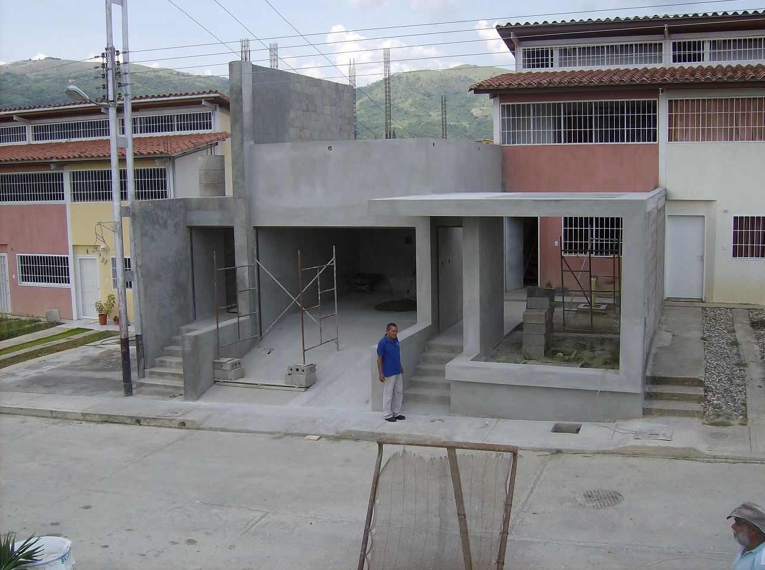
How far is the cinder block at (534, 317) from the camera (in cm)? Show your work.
Endpoints: (523, 316), (547, 316)
True size ≈ 39.7 cm
Size in pixels = 547 - 523 = 24 px
Focal length ≈ 780 px
Distance from the camera = focal length × true size / size in pixels = 780 × 39.7 / 24 = 1290.3 cm
